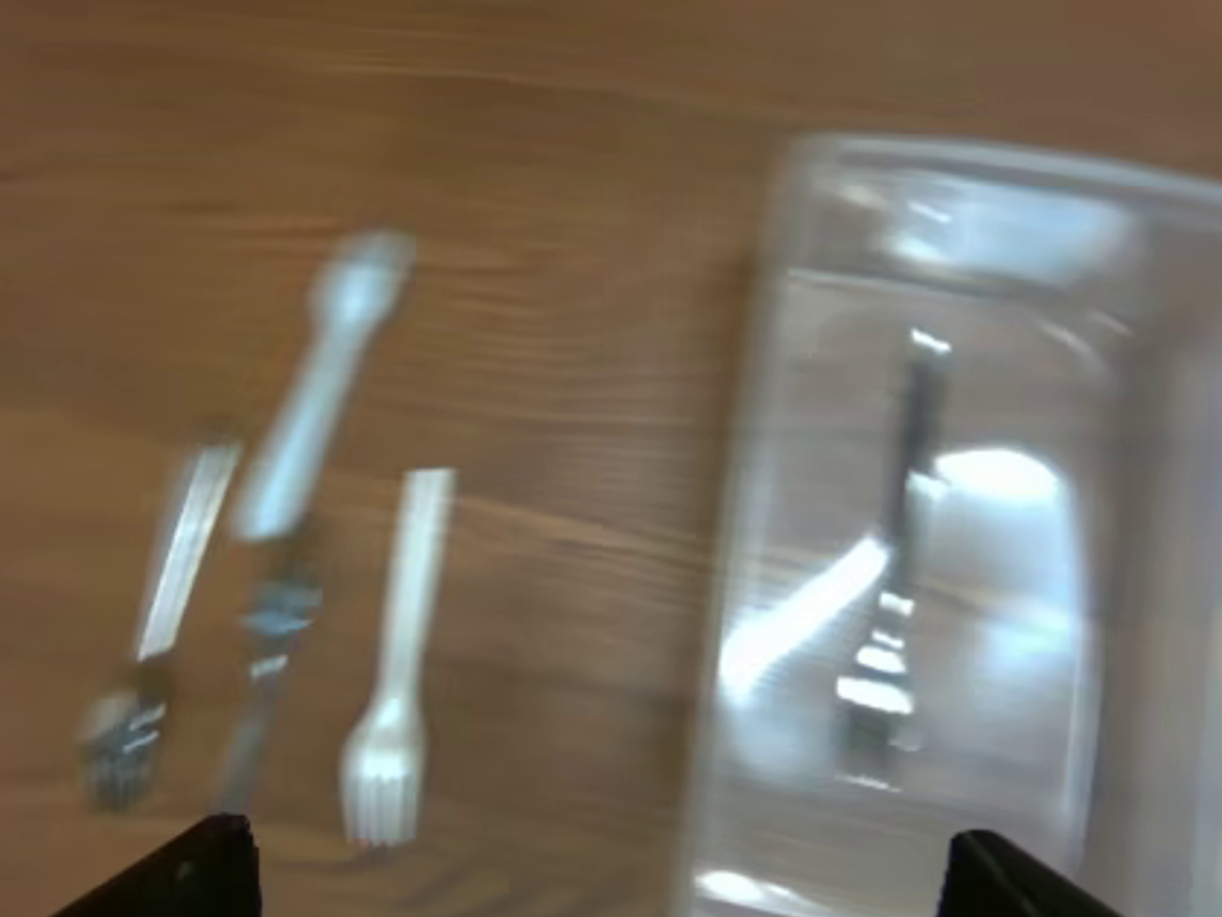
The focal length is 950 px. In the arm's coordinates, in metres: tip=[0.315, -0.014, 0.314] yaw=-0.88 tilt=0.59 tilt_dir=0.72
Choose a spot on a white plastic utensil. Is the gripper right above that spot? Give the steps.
White plastic utensil: pixel (359, 280)
Spot straight below the gripper: (617, 703)
Gap right in the picture ≈ -0.124 m
Gap up in the picture ≈ 0.196 m
Picture right, in the arm's axes = (cos(yaw), sin(yaw)) = (cos(-0.88), sin(-0.88)) = (0.637, -0.771)
Picture up, in the arm's axes = (-sin(yaw), cos(yaw)) = (0.771, 0.637)
Move = gap right × picture right + gap up × picture up = -0.124 × (0.637, -0.771) + 0.196 × (0.771, 0.637) = (0.072, 0.220) m
Target = tip + move = (0.315, -0.014) + (0.072, 0.220) = (0.387, 0.206) m
Length of the move = √(0.072² + 0.220²) = 0.231 m
Lined up (within 0.02 m)? 0.231 ≥ 0.02, so no
